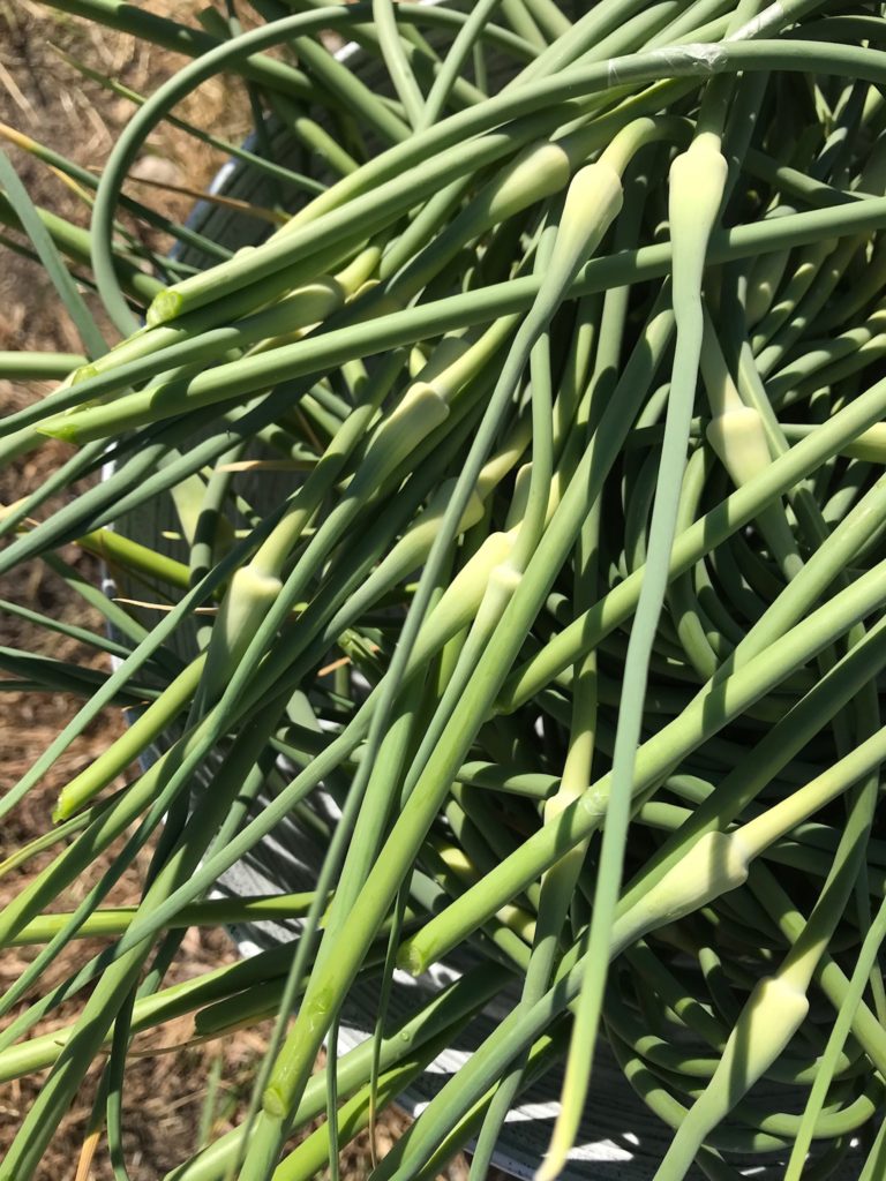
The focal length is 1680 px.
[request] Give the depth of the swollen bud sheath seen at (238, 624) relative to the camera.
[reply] 39.0 cm
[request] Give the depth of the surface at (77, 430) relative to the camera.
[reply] 34.8 cm
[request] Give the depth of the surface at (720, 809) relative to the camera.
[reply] 37.1 cm
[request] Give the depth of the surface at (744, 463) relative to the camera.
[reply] 38.7 cm
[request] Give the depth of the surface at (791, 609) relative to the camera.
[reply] 36.6 cm
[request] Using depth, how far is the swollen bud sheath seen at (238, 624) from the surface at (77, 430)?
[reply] 6.5 cm
